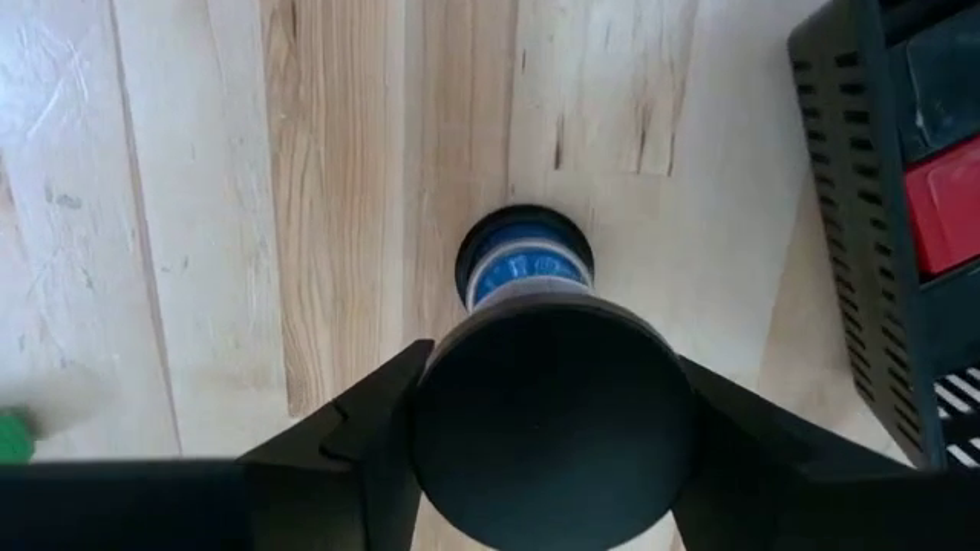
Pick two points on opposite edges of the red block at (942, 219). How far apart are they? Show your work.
Actual size ~ 3.6 cm
Endpoints: (942, 155), (942, 271)
Apparent size = 271 - 155 = 116 px
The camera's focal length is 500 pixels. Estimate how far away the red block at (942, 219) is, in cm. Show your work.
Depth = focal length * actual size / apparent size = 500 * 3.6 / 116 = 15.5 cm
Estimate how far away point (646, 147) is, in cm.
16.0
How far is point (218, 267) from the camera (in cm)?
17.2
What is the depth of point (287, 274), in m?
0.17
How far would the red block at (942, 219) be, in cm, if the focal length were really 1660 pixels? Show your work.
Depth = focal length * actual size / apparent size = 1660 * 3.6 / 116 = 51.5 cm
